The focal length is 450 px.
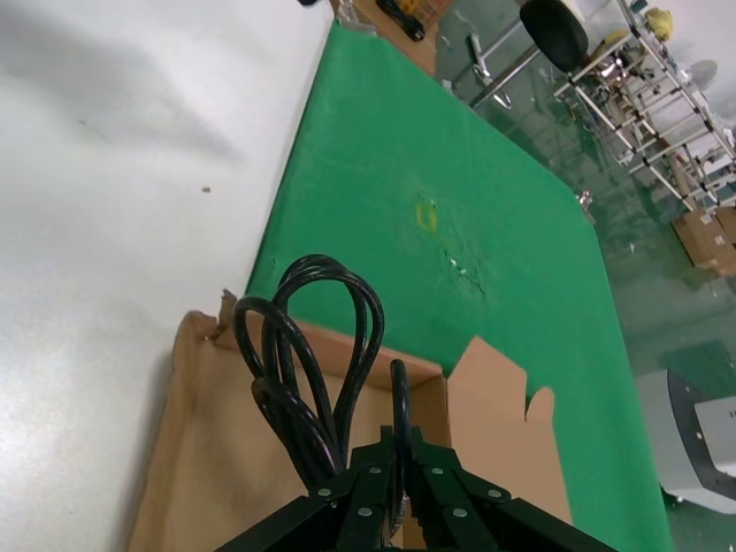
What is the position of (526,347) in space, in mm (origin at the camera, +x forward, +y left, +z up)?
(548, -189, -84)

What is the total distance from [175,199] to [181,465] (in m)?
0.197

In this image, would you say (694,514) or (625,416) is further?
(694,514)

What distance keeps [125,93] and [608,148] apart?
4710 mm

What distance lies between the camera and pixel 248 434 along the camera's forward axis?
29.9 cm

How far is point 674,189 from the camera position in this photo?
4580mm

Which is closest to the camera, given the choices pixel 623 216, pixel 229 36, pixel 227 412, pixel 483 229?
pixel 227 412

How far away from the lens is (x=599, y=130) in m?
4.230

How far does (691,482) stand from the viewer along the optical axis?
176.8 centimetres

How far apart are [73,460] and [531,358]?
0.468 meters

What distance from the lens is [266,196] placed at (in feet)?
1.339

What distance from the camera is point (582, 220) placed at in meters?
0.828

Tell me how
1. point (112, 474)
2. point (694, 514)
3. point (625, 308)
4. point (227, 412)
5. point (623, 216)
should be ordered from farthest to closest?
point (623, 216) > point (625, 308) > point (694, 514) > point (227, 412) > point (112, 474)

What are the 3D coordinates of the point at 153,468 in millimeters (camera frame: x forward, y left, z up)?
(218, 106, -93)

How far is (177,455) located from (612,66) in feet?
16.263

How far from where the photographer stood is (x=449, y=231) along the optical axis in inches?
21.72

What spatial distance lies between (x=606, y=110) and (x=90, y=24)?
4.744 metres

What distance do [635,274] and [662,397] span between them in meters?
1.617

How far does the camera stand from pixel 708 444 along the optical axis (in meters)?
1.926

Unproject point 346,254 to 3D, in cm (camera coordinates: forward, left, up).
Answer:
(42.9, 2.3, 2.3)

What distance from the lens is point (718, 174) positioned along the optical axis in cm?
465.5

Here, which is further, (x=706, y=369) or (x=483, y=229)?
(x=706, y=369)

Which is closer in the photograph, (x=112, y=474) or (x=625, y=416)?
(x=112, y=474)
